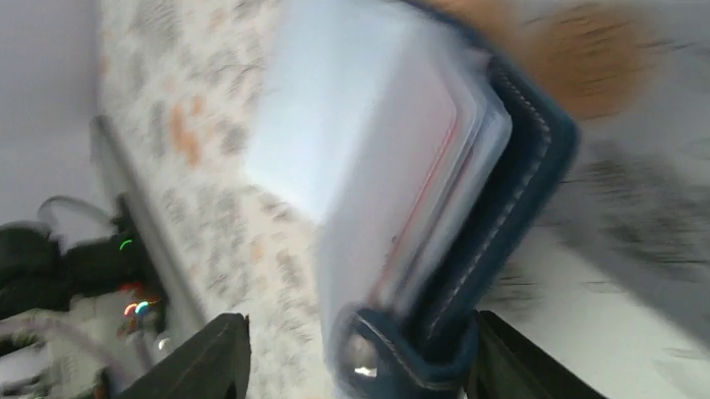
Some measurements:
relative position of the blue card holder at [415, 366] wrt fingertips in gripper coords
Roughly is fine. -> Right 0.01 metres, down 0.00 metres and back 0.01 metres
